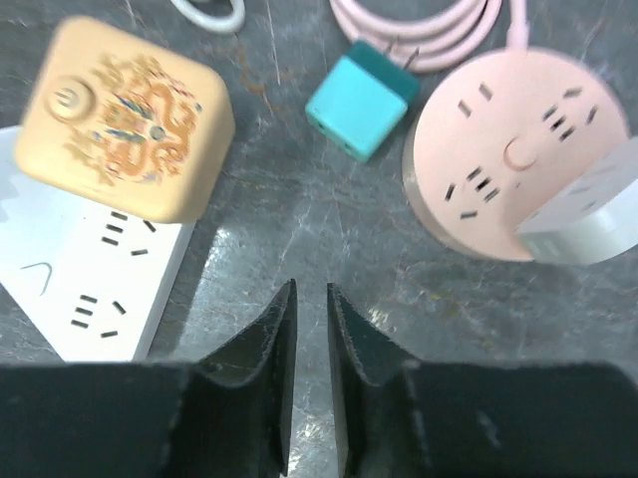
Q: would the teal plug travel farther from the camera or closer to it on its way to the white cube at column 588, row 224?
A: Closer
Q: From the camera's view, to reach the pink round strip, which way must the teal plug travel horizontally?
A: Right
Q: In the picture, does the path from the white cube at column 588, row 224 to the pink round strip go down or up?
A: Up
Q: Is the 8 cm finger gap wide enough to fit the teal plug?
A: Yep
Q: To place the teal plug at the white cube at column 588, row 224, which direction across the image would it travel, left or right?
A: Right
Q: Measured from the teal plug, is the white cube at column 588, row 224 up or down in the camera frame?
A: Down
